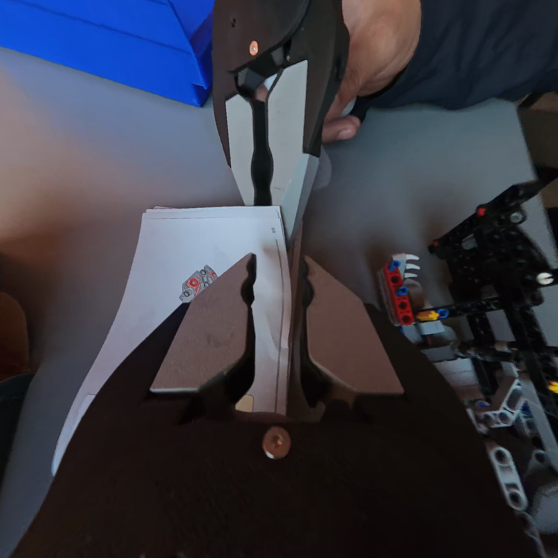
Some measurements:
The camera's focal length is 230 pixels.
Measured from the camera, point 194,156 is 21.4 cm away.
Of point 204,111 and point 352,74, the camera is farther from point 204,111.
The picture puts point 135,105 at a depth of 23.1 cm.
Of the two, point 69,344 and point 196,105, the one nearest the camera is point 69,344.
